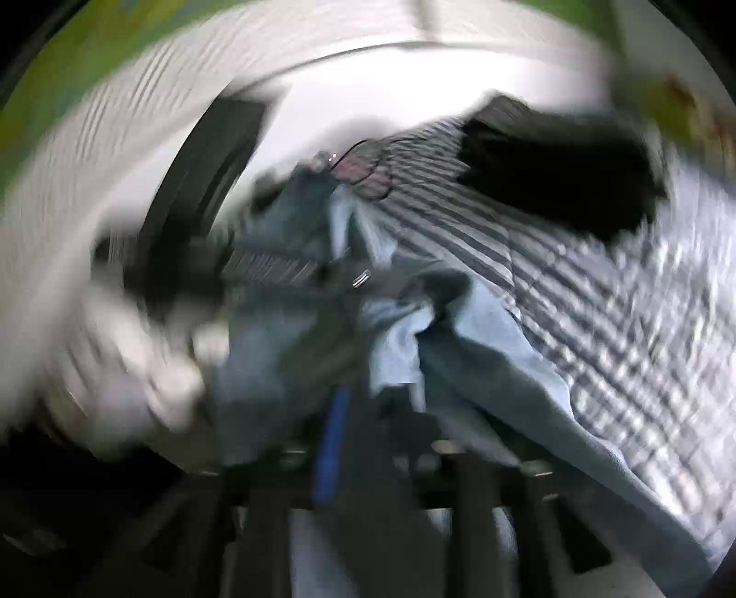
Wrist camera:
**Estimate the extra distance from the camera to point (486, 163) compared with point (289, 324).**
64mm

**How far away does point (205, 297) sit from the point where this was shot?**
107mm

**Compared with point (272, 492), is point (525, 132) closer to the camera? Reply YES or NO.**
NO

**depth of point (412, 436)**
93mm

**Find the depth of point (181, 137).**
314mm

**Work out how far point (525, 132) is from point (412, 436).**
276mm

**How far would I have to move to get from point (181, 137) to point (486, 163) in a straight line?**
453mm

